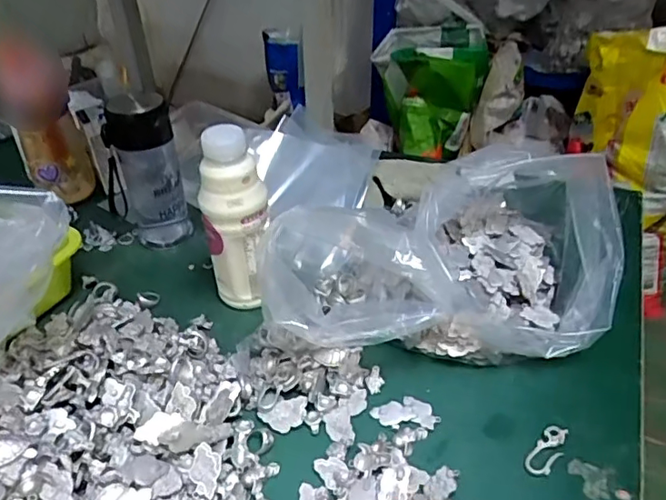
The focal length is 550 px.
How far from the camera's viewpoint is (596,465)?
0.444m

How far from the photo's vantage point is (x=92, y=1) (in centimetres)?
205.5

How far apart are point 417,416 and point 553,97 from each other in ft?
4.799

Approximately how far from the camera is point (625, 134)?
4.734 ft

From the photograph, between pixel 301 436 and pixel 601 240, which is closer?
pixel 301 436

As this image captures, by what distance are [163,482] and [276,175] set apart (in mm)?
434

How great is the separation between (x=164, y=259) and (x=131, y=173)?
111 millimetres

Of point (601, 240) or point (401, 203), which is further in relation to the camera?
point (401, 203)

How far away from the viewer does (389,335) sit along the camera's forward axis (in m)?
0.476

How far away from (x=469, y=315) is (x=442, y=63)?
1284 mm

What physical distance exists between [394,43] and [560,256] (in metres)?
1.381

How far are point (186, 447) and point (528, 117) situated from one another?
1.569 meters

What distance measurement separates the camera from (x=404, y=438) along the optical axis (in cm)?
46.5

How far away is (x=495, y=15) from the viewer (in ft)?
5.632

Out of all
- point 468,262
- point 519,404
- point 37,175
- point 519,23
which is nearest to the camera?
point 519,404

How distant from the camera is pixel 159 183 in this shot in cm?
64.6

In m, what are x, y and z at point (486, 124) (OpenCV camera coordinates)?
(0.436, -0.357, 1.574)

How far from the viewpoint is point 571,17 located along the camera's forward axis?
1.563 meters

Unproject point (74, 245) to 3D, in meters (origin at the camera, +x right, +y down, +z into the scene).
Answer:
(-0.280, -0.005, 0.599)

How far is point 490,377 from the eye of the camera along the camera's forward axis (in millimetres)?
519

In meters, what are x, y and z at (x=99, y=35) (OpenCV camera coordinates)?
(-0.936, -0.858, 2.222)

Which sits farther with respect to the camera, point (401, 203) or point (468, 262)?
point (401, 203)

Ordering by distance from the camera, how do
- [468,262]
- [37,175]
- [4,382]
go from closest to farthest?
[4,382] < [468,262] < [37,175]
